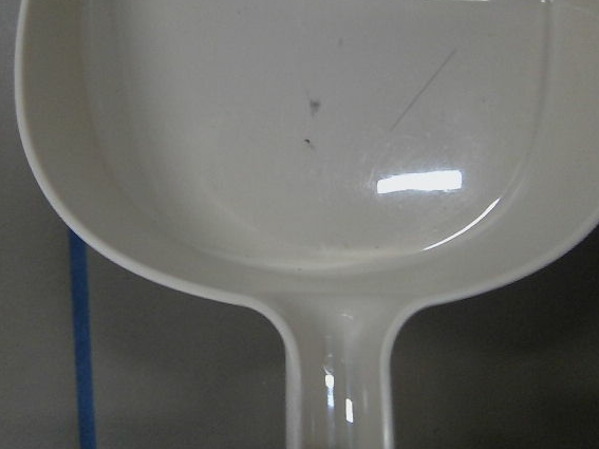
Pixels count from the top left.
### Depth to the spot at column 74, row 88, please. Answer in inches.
8.6 inches

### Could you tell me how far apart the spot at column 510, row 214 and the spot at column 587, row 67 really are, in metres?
0.072 metres

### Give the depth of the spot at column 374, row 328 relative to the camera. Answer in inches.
6.2 inches

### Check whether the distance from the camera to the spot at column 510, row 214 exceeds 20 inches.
No

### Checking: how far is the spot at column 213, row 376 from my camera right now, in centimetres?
30.0 centimetres

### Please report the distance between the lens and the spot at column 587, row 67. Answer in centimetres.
20.9 centimetres

